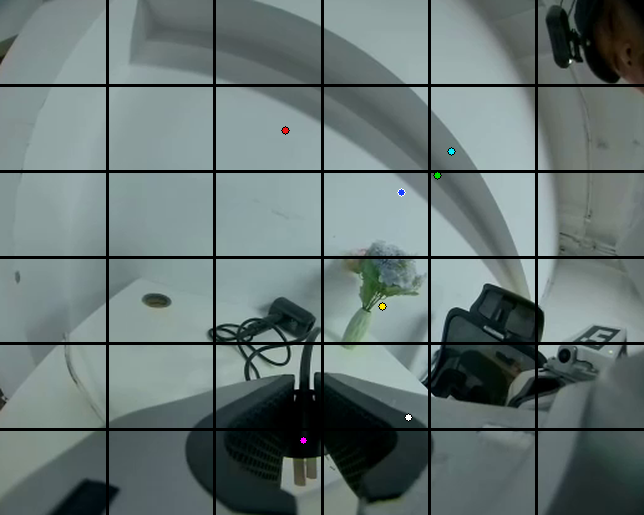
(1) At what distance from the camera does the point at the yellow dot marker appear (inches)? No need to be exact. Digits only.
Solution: 29
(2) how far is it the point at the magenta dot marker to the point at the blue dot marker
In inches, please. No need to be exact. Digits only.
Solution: 29
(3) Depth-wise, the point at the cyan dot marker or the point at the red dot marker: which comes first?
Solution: point at the red dot marker
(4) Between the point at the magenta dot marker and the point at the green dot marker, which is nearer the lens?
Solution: point at the magenta dot marker
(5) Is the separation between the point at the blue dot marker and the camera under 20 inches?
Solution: no
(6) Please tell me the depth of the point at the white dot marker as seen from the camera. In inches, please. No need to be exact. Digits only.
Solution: 2
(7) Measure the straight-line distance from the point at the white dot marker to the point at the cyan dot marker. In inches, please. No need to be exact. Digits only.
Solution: 32
